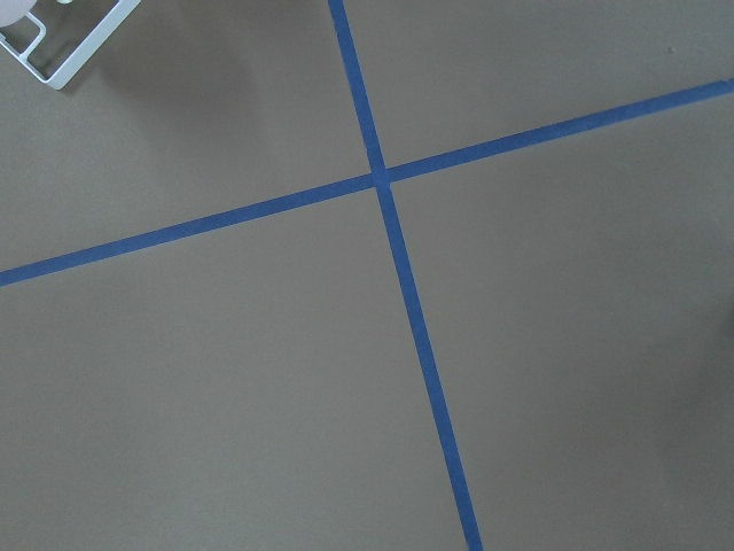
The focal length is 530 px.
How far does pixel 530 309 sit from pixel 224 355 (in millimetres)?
208

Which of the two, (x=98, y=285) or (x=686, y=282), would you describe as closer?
(x=686, y=282)

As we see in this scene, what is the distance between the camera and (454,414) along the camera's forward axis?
13.98 inches

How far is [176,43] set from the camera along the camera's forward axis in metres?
0.369

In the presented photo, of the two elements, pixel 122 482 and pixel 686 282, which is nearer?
pixel 686 282

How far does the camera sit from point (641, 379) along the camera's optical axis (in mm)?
347

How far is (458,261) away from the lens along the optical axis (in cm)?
35.5

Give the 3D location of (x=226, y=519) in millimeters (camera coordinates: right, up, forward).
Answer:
(-96, -164, 364)

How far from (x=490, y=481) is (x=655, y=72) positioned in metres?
0.290

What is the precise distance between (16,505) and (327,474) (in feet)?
0.731

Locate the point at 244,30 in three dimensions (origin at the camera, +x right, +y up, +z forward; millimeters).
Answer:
(-84, 170, 366)

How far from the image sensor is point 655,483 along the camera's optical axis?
346mm

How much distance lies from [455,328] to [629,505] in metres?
0.161

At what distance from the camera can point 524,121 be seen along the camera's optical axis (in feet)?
1.159

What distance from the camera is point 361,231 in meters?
0.360

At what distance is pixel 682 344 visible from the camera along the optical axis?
34.6cm

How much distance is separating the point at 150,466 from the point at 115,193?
0.626ft

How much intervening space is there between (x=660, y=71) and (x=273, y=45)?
0.844 ft

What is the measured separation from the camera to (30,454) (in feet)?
1.224

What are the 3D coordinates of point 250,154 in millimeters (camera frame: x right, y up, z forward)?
(-80, 85, 365)
